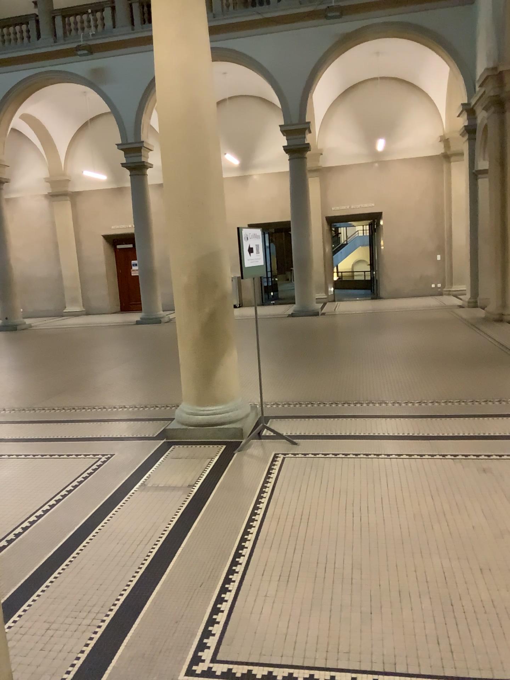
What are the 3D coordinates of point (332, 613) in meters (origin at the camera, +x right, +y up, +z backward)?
(0.34, -1.23, -2.46)

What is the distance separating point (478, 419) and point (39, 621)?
3.71 metres

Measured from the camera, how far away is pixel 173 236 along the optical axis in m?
4.93

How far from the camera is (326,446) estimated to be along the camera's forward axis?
455cm

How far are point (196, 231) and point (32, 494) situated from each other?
7.94 feet

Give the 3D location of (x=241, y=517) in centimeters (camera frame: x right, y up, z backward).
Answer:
(-7, -113, -343)

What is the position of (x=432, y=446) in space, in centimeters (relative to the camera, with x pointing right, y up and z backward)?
(137, -87, -432)

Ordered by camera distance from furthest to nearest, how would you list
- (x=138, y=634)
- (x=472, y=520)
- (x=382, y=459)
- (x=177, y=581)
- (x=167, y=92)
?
(x=167, y=92), (x=382, y=459), (x=472, y=520), (x=177, y=581), (x=138, y=634)

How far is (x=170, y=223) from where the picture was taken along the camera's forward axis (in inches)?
194

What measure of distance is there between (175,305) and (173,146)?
4.45ft

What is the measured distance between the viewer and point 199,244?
190 inches

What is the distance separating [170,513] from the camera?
355 centimetres

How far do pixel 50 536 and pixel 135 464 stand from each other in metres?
1.16

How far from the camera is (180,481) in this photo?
13.3 feet

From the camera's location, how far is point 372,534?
10.3 feet

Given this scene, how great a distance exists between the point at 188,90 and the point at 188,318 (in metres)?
1.91

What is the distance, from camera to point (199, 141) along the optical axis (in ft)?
15.5

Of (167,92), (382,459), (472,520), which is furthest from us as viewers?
(167,92)

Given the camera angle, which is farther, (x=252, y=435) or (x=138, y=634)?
(x=252, y=435)

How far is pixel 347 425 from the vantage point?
16.3 ft

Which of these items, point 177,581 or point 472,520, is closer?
point 177,581

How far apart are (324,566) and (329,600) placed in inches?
11.3
